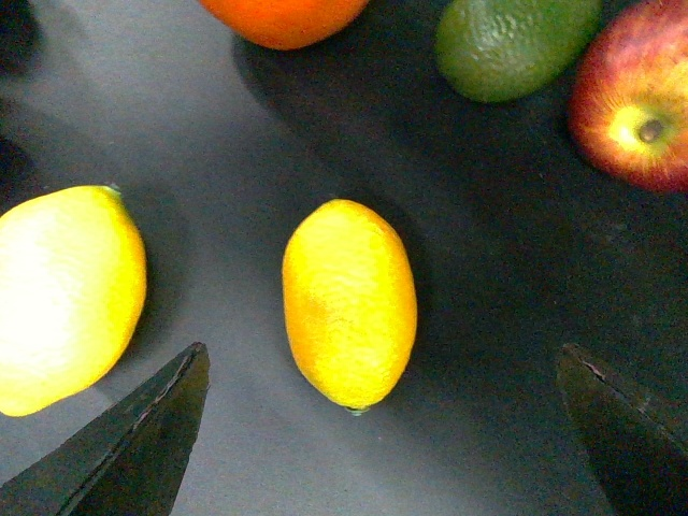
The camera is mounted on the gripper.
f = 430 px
**Question:** whats closer to the camera the apple or the dark tabletop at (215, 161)
**Answer:** the apple

**Question:** What's the grasp width for the lemon?
**Answer:** approximately 51 mm

**Question:** What is the distance between the camera and the lemon?
**Answer:** approximately 152 mm

**Question:** The lemon — how long is it?
**Answer:** approximately 82 mm

